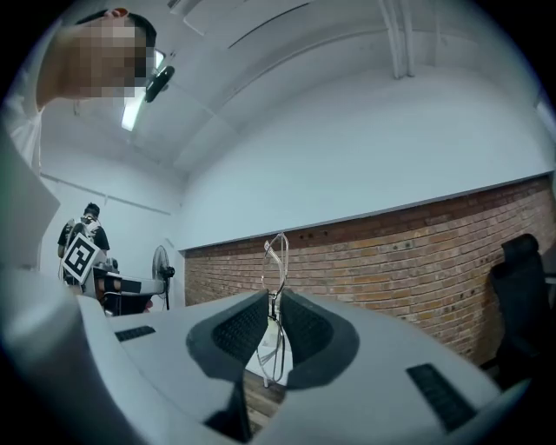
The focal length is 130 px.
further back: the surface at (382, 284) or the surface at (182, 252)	surface at (182, 252)
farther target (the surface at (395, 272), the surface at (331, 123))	surface at (331, 123)
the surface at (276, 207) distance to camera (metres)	1.043
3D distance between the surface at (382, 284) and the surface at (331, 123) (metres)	1.290
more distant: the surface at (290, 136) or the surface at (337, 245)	surface at (290, 136)
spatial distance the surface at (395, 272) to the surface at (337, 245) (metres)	0.422
